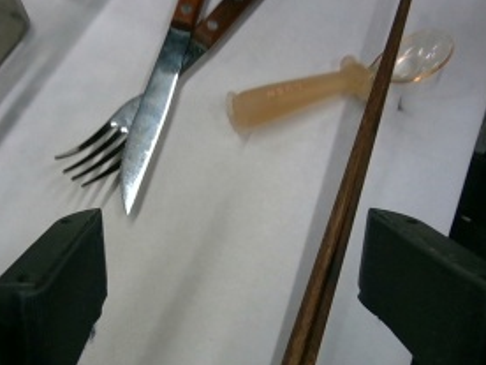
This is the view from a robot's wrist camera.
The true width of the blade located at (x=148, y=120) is 1.4 cm.
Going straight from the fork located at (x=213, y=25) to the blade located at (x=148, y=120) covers 6.7 cm.
